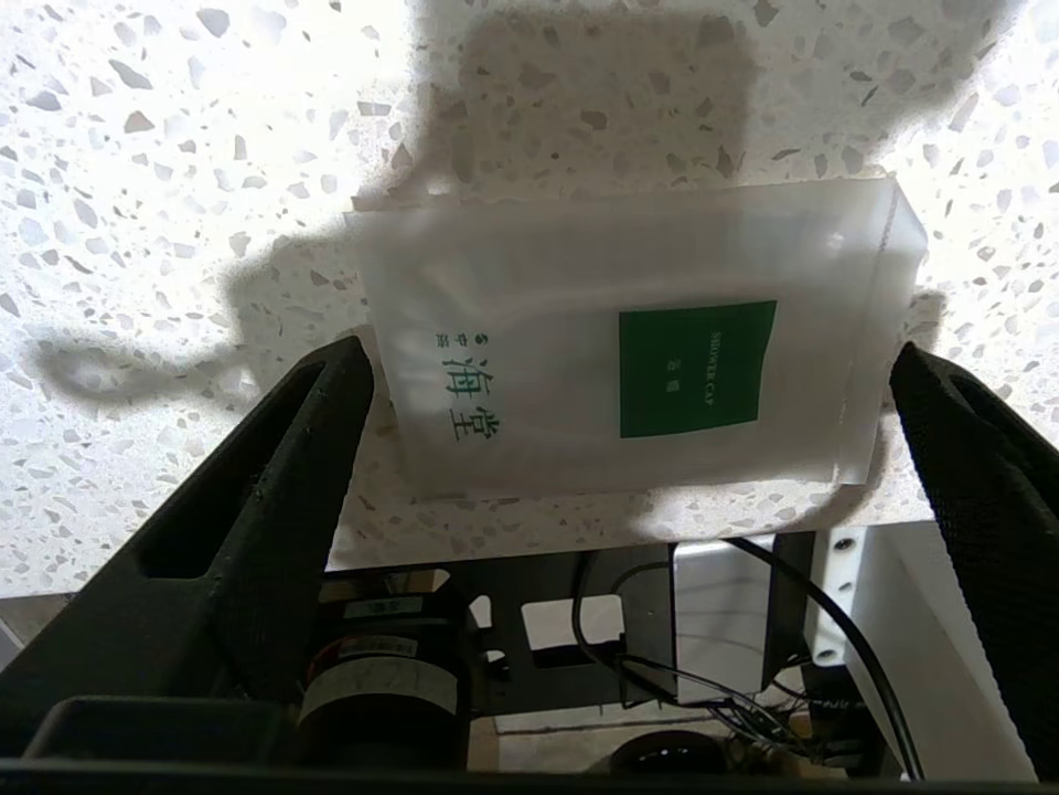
The depth of the square packet at pixel (640, 352) is 0.132 m.
The estimate for the length of the square packet at pixel (640, 352) is 0.098 m.
